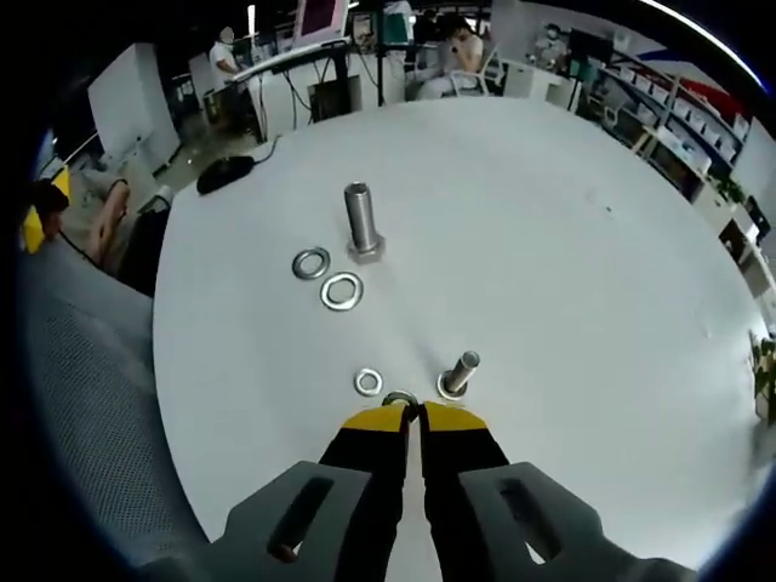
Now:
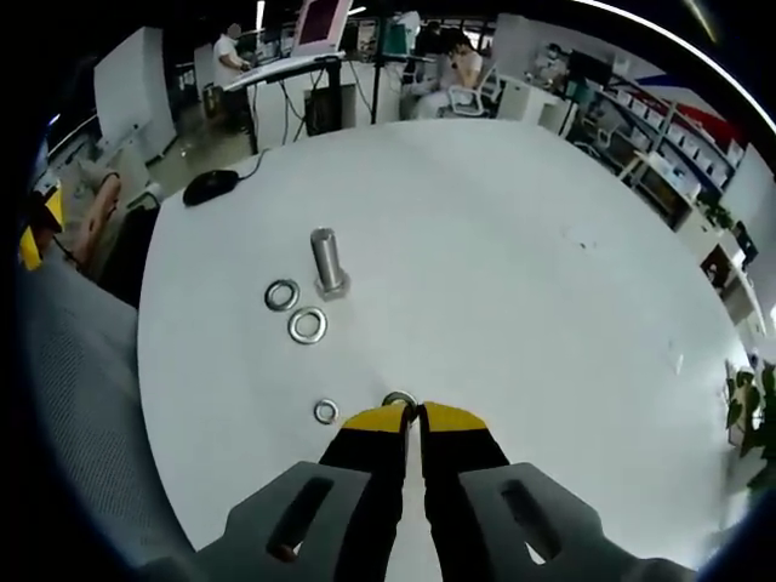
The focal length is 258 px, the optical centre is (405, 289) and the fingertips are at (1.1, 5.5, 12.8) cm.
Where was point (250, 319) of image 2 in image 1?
[276, 291]
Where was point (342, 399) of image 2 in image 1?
[385, 369]
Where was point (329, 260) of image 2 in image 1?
[364, 217]
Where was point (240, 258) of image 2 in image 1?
[262, 235]
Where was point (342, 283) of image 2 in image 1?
[377, 244]
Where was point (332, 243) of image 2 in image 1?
[367, 199]
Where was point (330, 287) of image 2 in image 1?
[364, 250]
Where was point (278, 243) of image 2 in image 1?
[302, 215]
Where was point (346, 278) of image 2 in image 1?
[381, 240]
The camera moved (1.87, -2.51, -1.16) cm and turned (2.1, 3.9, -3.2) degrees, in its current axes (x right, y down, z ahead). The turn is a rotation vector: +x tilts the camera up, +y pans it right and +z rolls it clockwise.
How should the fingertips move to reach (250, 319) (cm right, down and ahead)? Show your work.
Same point in image 1: (276, 291)
Lens distortion: too large to triangulate
Depth by eye ≈ 20.7 cm
Right of the camera ≈ -14.4 cm
Down from the camera ≈ 2.8 cm
Offset = (right, down, depth) − fingertips = (-14.4, 2.8, 20.7) − (1.1, 5.5, 12.8) = (-15.5, -2.7, 7.9) cm
Between the fingers? no
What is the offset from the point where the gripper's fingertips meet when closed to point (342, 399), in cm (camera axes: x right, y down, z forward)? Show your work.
Same point in image 1: (385, 369)
Lens distortion: too large to triangulate
Depth by eye ≈ 17.8 cm
Right of the camera ≈ -4.8 cm
Down from the camera ≈ 8.4 cm
Offset = (right, down, depth) − fingertips = (-4.8, 8.4, 17.8) − (1.1, 5.5, 12.8) = (-5.9, 2.9, 5.0) cm
Between the fingers? no
